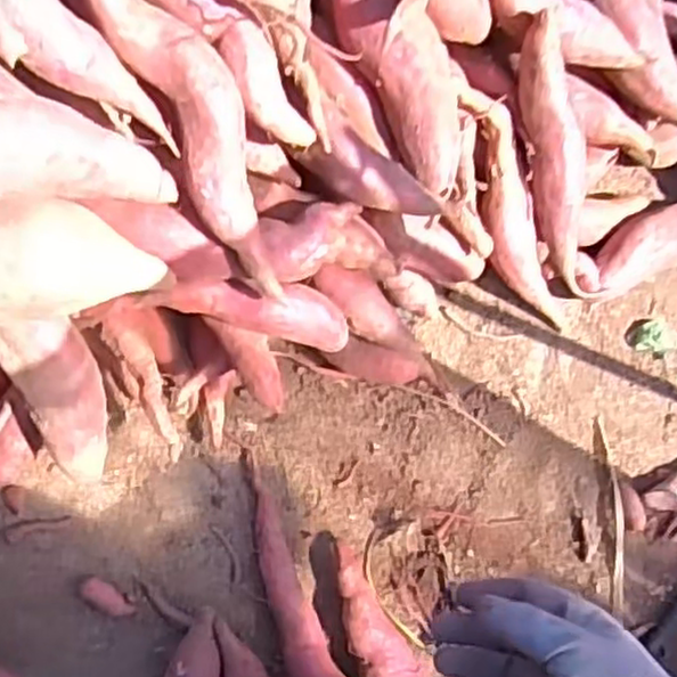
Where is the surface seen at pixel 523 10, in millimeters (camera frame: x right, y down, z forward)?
(121, -210, 561)

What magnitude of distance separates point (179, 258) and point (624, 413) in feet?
1.277

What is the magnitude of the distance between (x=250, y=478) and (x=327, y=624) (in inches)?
5.00

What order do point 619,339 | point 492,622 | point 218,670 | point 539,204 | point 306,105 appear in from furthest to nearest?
1. point 619,339
2. point 539,204
3. point 218,670
4. point 306,105
5. point 492,622

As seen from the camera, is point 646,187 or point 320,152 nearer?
point 320,152

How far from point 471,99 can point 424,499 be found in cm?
29.0

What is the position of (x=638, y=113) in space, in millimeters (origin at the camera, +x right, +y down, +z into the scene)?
(241, -176, 676)

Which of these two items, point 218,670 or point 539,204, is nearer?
point 218,670

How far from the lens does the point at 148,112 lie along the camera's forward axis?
0.444 metres

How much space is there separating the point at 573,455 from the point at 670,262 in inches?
7.09

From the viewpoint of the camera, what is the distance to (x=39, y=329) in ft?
1.530

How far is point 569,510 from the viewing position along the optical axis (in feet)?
2.067

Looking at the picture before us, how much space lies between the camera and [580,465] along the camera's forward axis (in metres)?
0.640

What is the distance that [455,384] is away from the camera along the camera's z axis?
0.638 m

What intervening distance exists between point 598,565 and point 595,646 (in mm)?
270

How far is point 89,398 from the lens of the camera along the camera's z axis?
0.491 metres

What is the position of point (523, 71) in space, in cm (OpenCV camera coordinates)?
(12.5, -17.6, 57.1)

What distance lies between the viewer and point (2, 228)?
0.404 meters

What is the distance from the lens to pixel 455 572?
603 millimetres

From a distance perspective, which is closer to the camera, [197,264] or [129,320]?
[197,264]

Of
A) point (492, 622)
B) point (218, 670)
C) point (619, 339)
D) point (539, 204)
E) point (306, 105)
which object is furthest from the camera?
point (619, 339)

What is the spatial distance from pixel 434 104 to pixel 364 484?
27.4cm

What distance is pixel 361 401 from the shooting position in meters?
0.623
